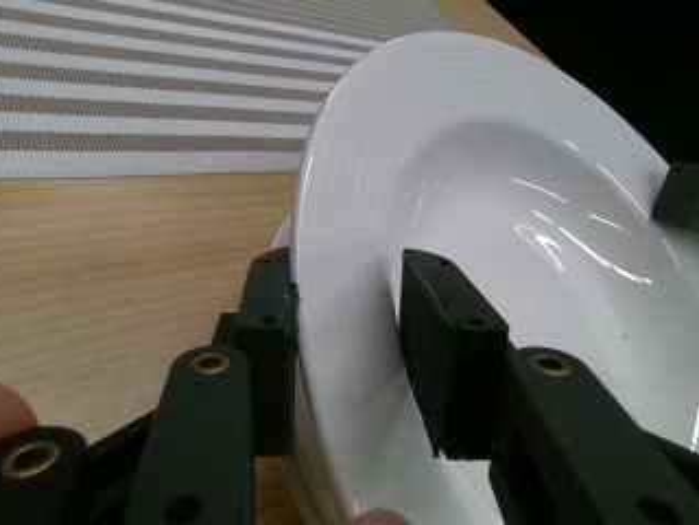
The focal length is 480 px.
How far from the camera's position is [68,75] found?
0.204 m

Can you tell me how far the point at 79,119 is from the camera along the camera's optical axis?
191 mm

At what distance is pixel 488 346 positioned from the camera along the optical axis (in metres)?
0.074

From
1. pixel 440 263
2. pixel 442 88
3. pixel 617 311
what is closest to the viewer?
pixel 440 263

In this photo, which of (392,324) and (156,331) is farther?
(156,331)

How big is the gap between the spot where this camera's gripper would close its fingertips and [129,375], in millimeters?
77

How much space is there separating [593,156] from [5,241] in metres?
0.215

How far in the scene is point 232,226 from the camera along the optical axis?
0.196m

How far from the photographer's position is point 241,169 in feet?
0.721

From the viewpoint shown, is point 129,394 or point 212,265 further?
point 212,265

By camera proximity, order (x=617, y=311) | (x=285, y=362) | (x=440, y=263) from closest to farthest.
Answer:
(x=285, y=362) < (x=440, y=263) < (x=617, y=311)

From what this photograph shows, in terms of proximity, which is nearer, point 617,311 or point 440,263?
point 440,263

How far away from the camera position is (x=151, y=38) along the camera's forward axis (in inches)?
9.95

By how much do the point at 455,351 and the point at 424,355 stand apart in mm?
12

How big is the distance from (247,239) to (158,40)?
143 millimetres

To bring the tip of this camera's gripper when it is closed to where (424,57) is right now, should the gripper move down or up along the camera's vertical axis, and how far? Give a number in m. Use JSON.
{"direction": "up", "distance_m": 0.070}

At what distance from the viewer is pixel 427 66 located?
0.478ft

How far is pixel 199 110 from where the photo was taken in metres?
0.232

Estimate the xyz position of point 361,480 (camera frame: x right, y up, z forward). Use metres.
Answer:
(0.002, -0.038, 0.083)

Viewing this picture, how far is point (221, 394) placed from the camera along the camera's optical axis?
2.47 inches

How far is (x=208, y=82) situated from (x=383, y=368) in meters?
0.214

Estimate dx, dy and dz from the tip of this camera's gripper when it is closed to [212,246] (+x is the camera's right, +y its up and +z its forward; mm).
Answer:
(-54, 14, 71)

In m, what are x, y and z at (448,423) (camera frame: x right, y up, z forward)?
(0.016, -0.026, 0.078)

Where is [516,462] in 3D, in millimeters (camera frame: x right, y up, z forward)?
(23, -28, 68)

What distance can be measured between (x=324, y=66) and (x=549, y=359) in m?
0.298

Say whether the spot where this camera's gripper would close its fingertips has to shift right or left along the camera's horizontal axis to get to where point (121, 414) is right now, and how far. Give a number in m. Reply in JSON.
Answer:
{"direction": "left", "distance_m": 0.066}
